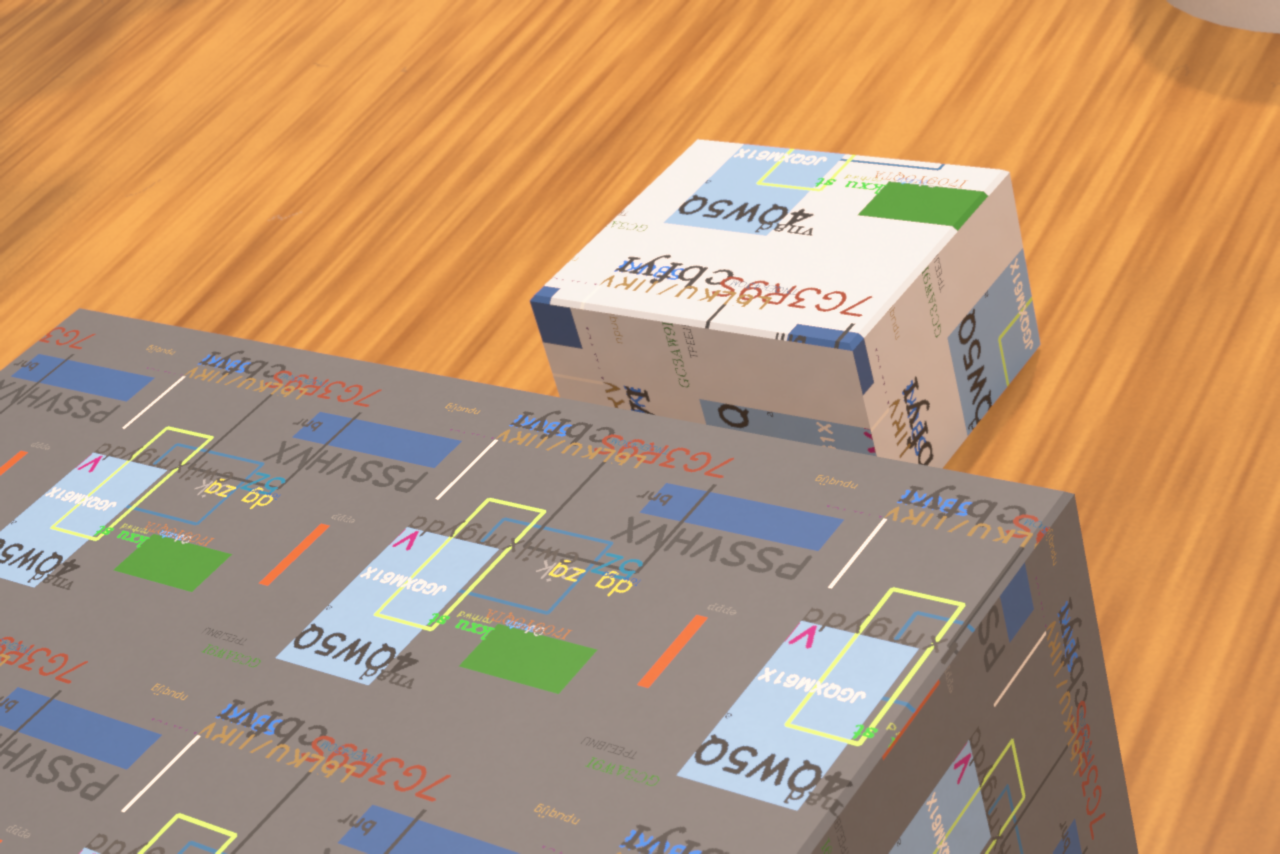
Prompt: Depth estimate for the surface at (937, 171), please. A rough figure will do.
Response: 391mm.

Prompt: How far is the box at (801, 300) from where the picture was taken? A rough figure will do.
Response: 368mm.

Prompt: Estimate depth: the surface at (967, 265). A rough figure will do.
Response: 380mm.

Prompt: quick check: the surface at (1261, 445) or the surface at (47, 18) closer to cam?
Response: The surface at (1261, 445).

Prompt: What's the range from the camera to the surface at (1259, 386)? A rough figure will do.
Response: 382mm.

